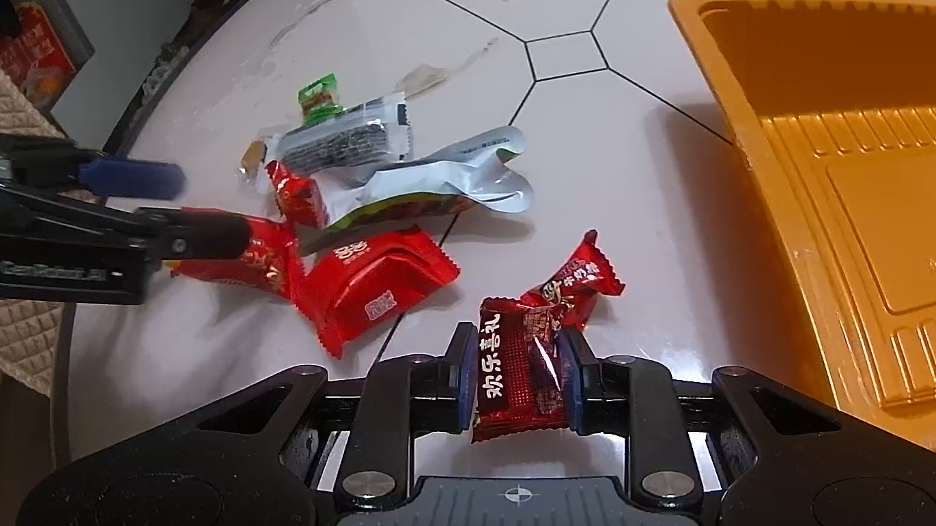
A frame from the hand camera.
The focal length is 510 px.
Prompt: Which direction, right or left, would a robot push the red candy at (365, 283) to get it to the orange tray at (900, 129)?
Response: right

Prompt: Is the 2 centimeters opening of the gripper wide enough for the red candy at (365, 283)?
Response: nope

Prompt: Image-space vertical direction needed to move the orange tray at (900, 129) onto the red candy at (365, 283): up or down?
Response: down

